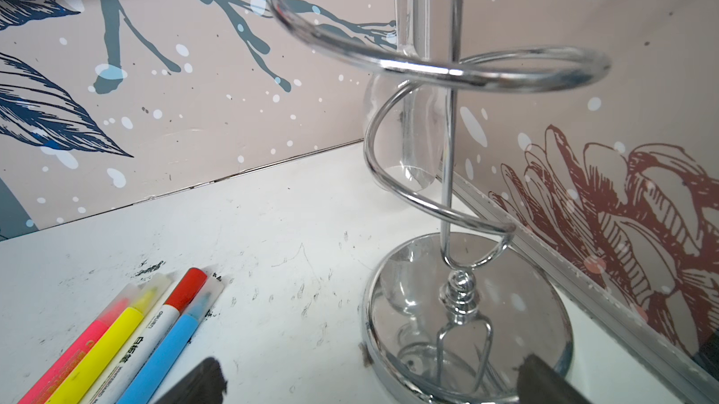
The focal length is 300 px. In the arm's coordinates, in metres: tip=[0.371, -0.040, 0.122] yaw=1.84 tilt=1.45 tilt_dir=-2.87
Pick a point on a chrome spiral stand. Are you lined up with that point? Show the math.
Chrome spiral stand: pixel (467, 334)
Going straight down, the gripper lands: below the image
Error right in the image ≈ 0.059 m
Error up in the image ≈ 0.072 m
Image right, in the arm's axes = (cos(yaw), sin(yaw)) = (cos(1.84), sin(1.84)) = (-0.266, 0.964)
Image up, in the arm's axes = (-sin(yaw), cos(yaw)) = (-0.964, -0.266)
Move = error right × image right + error up × image up = 0.059 × (-0.266, 0.964) + 0.072 × (-0.964, -0.266) = (-0.085, 0.038) m
New position = tip + move = (0.371, -0.040) + (-0.085, 0.038) = (0.286, -0.002) m
Length of the move = √((-0.085)² + 0.038²) = 0.093 m
Lined up (within 0.02 m)? 0.093 ≥ 0.02, so no
